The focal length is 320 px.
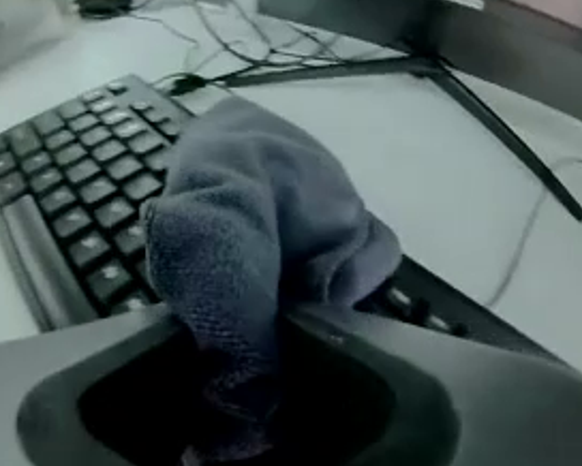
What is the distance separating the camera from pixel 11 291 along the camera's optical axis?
0.13 metres

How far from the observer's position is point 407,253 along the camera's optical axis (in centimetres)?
18.4

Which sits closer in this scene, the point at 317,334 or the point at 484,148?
the point at 317,334

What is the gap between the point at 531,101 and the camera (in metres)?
0.32

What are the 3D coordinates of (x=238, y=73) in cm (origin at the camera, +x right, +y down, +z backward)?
(-4.9, -15.0, -27.8)

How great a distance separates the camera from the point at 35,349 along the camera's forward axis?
0.214ft

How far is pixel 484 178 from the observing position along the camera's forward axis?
233mm

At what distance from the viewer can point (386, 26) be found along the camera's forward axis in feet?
1.07

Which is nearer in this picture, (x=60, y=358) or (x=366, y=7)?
(x=60, y=358)

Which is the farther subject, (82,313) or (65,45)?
(65,45)

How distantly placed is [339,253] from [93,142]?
0.503 ft

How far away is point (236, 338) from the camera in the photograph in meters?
0.10

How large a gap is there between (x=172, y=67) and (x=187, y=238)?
262 millimetres

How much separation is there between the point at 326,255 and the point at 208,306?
43mm

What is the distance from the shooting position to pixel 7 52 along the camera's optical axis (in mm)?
230

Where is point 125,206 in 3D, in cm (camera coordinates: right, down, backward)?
(-7.9, -1.0, -14.4)

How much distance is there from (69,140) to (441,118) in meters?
0.30

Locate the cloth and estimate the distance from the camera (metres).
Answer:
(253, 229), 0.097 metres
